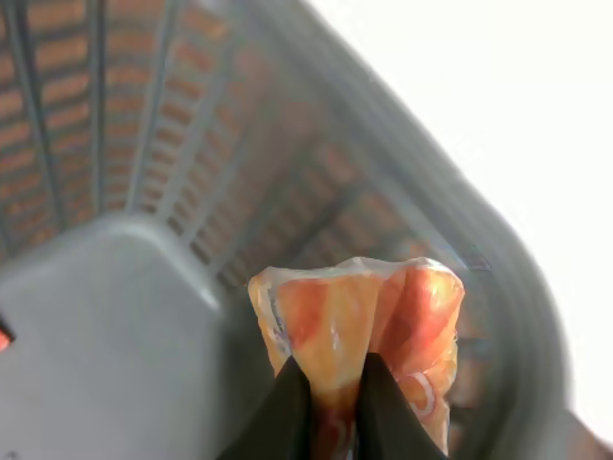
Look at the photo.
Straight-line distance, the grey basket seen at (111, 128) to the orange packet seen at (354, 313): 0.270m.
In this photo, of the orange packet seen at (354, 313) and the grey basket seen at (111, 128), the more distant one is the grey basket.
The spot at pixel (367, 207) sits 0.234m from the camera.
